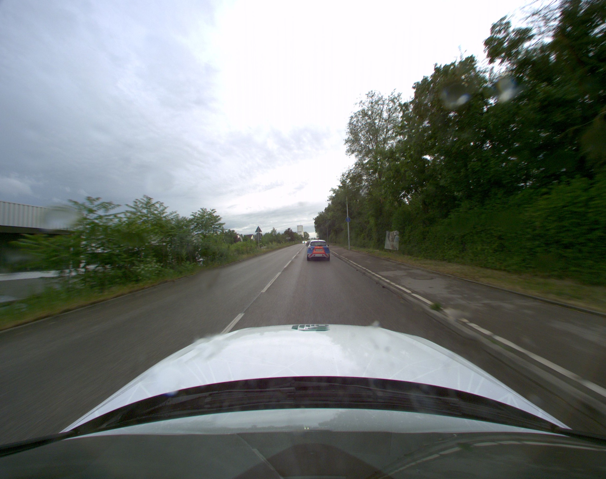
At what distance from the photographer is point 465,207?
970 cm

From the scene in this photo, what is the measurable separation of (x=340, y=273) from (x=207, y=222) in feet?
28.1

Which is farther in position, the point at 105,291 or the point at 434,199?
the point at 434,199

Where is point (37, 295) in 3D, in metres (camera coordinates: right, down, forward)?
(-6.44, 1.35, 5.42)

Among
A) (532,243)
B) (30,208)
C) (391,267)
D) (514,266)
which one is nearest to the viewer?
(532,243)

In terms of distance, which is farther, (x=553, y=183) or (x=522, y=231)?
(x=553, y=183)

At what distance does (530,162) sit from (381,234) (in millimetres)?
13416

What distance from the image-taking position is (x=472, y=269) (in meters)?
8.61

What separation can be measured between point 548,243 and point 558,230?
0.62 m

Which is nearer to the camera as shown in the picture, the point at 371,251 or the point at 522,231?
the point at 522,231

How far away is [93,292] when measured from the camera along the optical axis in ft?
18.7

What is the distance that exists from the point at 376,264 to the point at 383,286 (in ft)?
17.2

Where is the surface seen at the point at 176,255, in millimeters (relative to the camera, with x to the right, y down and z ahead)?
(-6731, 859, 11671)

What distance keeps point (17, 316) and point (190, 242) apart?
8110 millimetres

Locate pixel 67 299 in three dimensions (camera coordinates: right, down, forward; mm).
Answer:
(-5496, 1383, 5203)

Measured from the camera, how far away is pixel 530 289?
5.34m

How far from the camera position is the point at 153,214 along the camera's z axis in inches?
380

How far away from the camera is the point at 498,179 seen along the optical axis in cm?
839

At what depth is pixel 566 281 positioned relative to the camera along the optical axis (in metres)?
5.88

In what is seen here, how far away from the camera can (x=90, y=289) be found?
257 inches

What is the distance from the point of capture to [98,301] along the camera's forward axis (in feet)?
18.6

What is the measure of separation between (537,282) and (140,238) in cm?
1268

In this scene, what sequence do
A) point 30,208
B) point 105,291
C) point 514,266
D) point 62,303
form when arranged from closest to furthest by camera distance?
point 62,303 < point 105,291 < point 514,266 < point 30,208
